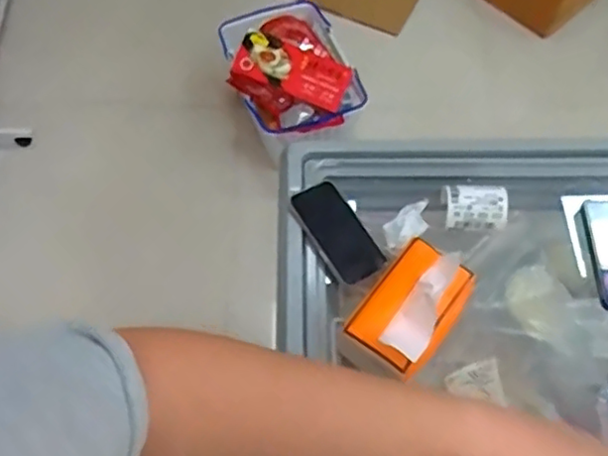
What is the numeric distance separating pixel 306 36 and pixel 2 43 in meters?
0.977

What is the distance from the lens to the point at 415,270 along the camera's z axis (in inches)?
29.24

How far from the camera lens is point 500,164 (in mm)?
905

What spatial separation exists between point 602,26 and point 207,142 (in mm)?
1306

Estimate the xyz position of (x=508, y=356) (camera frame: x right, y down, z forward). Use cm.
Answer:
(27.5, 17.3, 86.7)

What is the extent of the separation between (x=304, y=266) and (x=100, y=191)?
1469mm

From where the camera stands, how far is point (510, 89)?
217.7 centimetres

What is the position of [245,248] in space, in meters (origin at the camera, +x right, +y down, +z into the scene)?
(-0.200, 0.069, 2.196)

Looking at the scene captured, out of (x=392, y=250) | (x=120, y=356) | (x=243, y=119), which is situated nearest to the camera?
(x=120, y=356)

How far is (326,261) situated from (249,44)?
3.186 feet

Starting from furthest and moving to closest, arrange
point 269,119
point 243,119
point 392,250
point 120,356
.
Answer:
point 243,119
point 269,119
point 392,250
point 120,356

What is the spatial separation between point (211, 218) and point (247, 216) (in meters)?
0.123

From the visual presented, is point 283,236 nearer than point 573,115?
Yes

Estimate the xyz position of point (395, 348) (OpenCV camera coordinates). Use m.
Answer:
(0.100, 0.133, 0.708)

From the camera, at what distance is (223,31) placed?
1.842 meters

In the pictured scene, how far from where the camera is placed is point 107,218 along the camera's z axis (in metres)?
2.145

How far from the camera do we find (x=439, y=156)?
35.47 inches

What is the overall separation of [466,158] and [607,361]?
0.361 meters

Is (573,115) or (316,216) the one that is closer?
(316,216)

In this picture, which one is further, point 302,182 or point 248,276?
point 248,276

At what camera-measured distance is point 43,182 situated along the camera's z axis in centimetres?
201.8

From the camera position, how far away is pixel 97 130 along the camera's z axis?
80.45 inches

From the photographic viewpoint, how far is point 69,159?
202.8 centimetres
